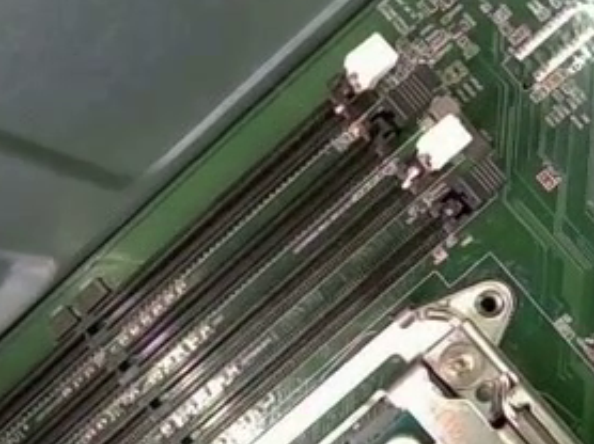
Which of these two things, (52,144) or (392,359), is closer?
(52,144)

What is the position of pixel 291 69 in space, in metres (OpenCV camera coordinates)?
(-0.001, -0.031, 0.179)

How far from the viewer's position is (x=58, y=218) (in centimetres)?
15.9

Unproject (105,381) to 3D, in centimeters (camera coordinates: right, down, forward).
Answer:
(-4.0, 3.4, 17.8)

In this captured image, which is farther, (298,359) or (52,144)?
(298,359)

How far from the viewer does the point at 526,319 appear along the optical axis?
169 millimetres

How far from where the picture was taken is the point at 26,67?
110 mm

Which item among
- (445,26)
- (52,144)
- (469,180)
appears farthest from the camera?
(445,26)

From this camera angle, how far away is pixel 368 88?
0.535 ft

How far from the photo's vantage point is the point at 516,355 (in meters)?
0.168

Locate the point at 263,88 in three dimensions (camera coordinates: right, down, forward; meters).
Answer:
(-0.007, -0.027, 0.177)

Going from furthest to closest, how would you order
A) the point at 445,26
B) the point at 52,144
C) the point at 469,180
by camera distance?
the point at 445,26 → the point at 469,180 → the point at 52,144

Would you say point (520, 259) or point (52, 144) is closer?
point (52, 144)

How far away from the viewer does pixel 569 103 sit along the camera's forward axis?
0.171 meters

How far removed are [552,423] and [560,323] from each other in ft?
0.067

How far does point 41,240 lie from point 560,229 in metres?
0.101

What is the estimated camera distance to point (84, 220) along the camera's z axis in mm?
169

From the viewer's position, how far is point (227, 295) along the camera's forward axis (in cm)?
17.7

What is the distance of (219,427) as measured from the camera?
17.5cm

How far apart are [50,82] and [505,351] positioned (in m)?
0.102

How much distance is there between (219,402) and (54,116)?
74 mm

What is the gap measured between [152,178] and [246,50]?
0.035m
